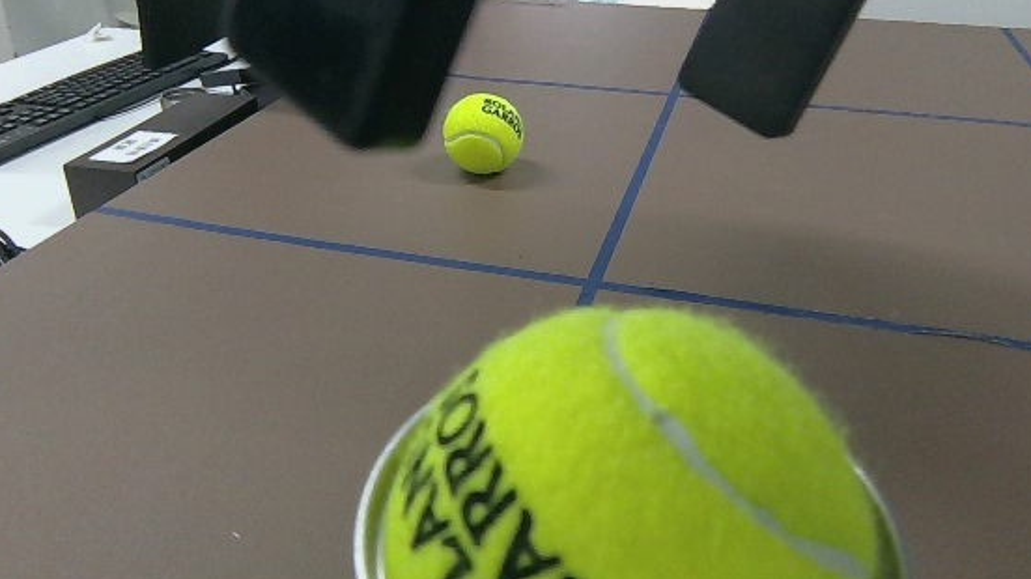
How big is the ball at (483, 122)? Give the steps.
Physical size ≈ 6.7 cm
Edge pixels: (483, 94), (483, 174)
Size in pixels = 174 - 94 = 80 px
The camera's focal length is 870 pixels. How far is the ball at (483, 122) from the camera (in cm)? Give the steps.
Distance from the camera = focal length · physical size / size in pixels = 870 · 6.7 / 80 = 72.9 cm
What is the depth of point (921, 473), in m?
0.424
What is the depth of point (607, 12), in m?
1.255
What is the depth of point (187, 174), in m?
0.744
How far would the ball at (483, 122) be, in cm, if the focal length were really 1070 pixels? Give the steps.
Distance from the camera = focal length · physical size / size in pixels = 1070 · 6.7 / 80 = 89.6 cm
